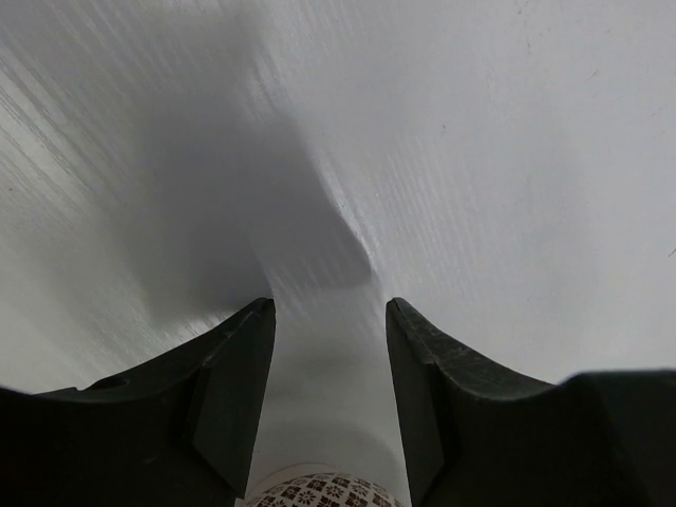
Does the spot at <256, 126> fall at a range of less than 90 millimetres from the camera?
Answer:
no
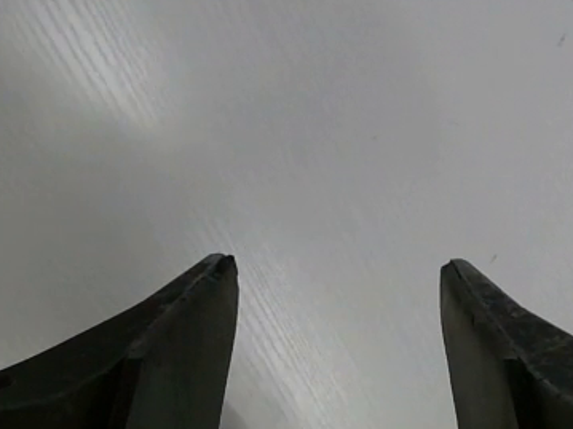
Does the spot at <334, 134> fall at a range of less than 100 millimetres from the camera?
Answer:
no
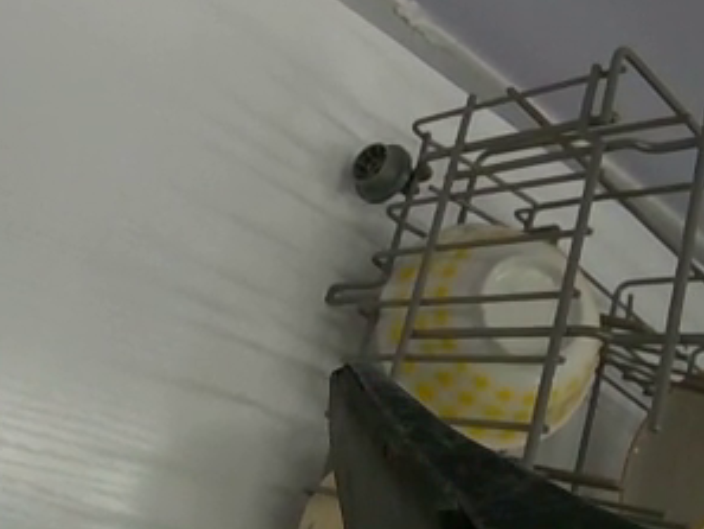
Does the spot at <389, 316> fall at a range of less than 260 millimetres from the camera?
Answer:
no
